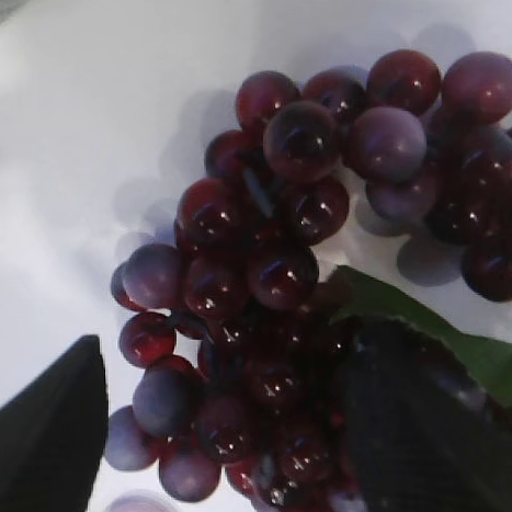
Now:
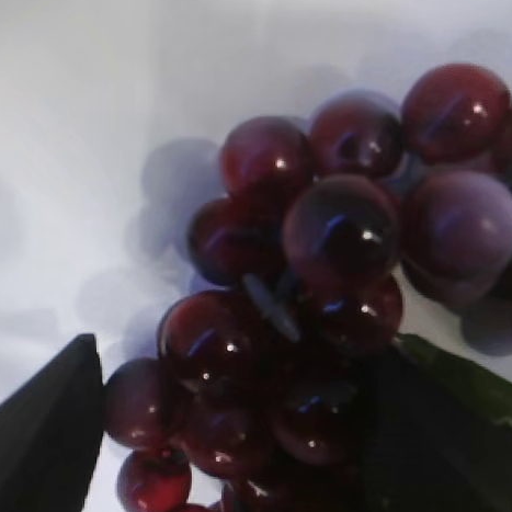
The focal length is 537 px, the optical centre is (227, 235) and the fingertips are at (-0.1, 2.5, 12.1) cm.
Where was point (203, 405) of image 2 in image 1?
[199, 266]
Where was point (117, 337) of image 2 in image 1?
[144, 228]
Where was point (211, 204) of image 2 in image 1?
[226, 133]
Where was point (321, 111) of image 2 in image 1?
[313, 76]
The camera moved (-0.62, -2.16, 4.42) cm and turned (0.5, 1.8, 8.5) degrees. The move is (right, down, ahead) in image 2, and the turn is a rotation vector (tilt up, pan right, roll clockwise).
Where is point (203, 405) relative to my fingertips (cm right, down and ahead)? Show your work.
In image 1: (199, 266)
Lens distortion: small
With the camera's turn undone = (199, 266) rotated by (-0.5, -1.8, -8.5) degrees = (187, 276)
Disparity in y = 276 - 405 = -129 px
Pixels from centre = 276 - 235 = 41 px
Depth = (focal length * move down - pixels from centre * move ahead) / disparity = (537 * (-2.16) - 41 * 4.42) / (-129) = (-1159.92 - 181.22) / (-129) = -1341.14 / (-129) = 10.4 cm
Right of the camera = (x - centre x) * depth / focal length = (203 - 227) * 10.4 / 537 = -0.5 cm
Down from the camera = (y - centre y) * depth / focal length = (405 - 235) * 10.4 / 537 = 3.3 cm
From the fingertips = (right, down, depth) - fingertips = (-0.5, 3.3, 10.4) - (-0.1, 2.5, 12.1) = (-0.4, 0.8, -1.7) cm
Between the fingers? yes
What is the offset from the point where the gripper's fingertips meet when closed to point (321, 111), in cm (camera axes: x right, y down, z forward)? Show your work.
In image 1: (313, 76)
Lens distortion: small
With the camera's turn undone = (313, 76) rotated by (-0.5, -1.8, -8.5) degrees = (272, 72)
Disparity in x = 272 - 321 = -49 px
Pixels from centre = 272 - 227 = 45 px
Depth = (focal length * move right - pixels from centre * move ahead) / disparity = (537 * (-0.62) - 45 * 4.42) / (-49) = (-332.94 - 198.9) / (-49) = -531.84 / (-49) = 10.9 cm
Right of the camera = (x - centre x) * depth / focal length = (321 - 227) * 10.9 / 537 = 1.9 cm
Down from the camera = (y - centre y) * depth / focal length = (111 - 235) * 10.9 / 537 = -2.5 cm
From the fingertips = (right, down, depth) - fingertips = (1.9, -2.5, 10.9) - (-0.1, 2.5, 12.1) = (2.0, -5.0, -1.2) cm
Between the fingers? no
